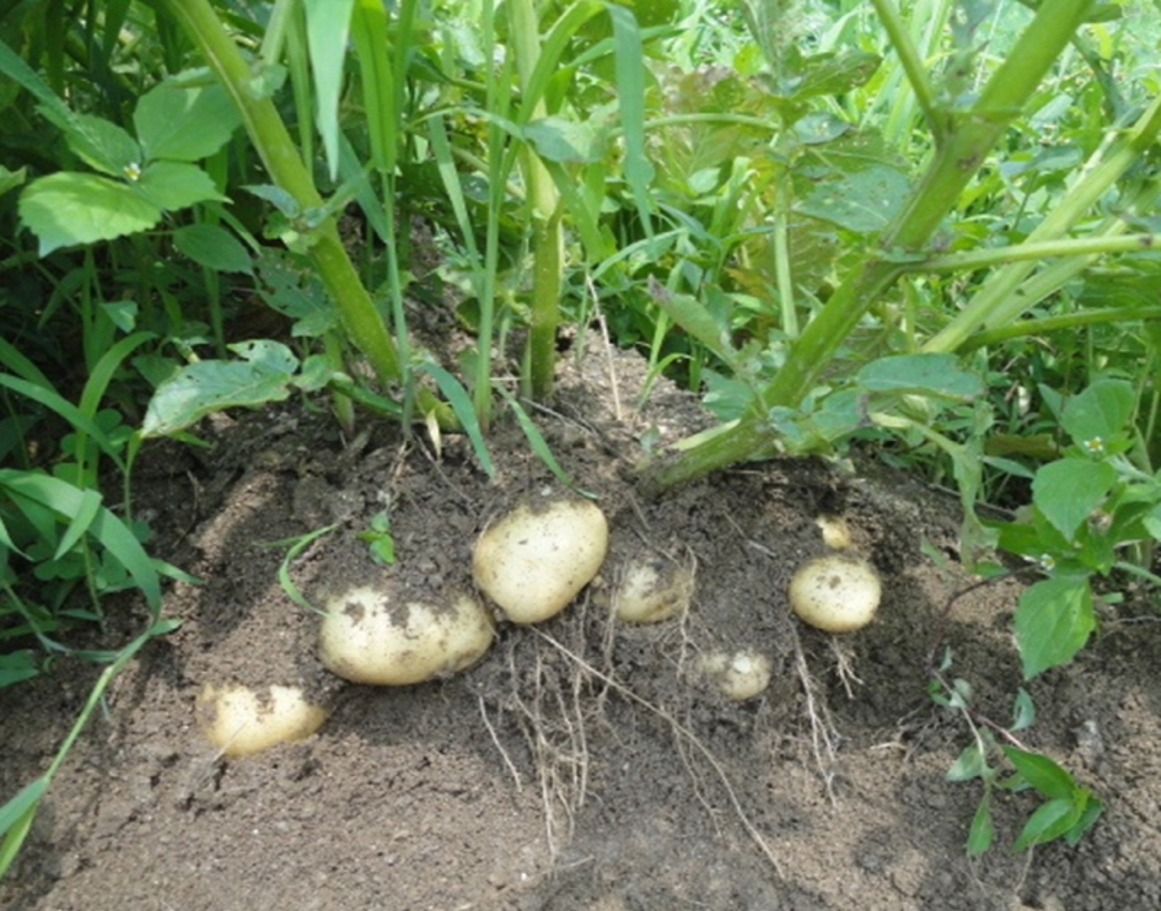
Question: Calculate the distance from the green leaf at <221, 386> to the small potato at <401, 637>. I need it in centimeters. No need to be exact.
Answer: roughly 13 centimeters

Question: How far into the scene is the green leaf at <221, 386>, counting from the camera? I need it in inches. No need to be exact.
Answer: Its depth is about 28 inches.

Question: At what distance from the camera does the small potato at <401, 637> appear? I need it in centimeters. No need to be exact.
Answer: It's roughly 75 centimeters from the lens.

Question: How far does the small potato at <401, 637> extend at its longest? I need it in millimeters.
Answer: close to 72 millimeters

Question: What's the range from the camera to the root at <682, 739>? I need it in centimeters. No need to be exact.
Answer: 78 centimeters.

